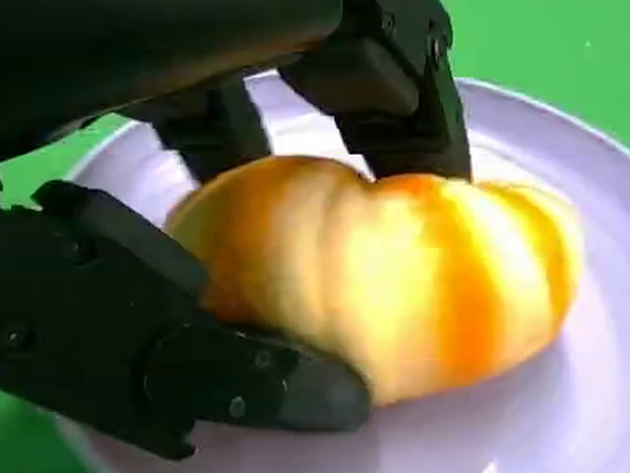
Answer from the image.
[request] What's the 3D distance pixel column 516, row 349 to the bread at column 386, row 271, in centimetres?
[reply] 3.8
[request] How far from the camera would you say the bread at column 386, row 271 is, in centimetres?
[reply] 12.6
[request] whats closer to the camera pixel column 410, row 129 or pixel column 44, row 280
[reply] pixel column 44, row 280
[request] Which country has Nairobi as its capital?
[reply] Nairobi is the capital of Kenya.
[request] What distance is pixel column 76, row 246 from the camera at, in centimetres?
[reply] 8.6
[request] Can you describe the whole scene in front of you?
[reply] A black robotic hand is closed around a shiny, golden-brown bread roll with paler bands. Beneath it is a pale, lilac-tinted round plate, which sits on a bright green surface.
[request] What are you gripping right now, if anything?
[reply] My black fingers are around a golden-brown bread roll.
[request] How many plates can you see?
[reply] There is one plate in view.
